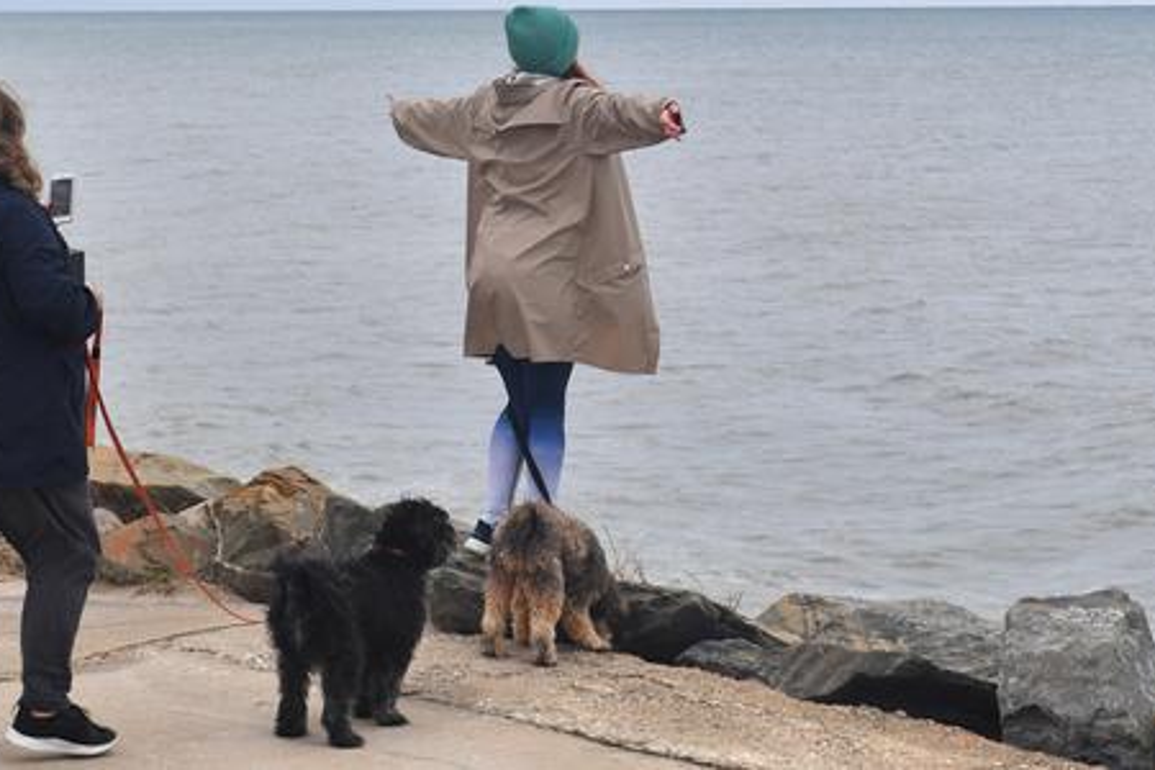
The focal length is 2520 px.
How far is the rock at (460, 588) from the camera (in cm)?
823.4
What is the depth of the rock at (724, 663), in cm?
835.2
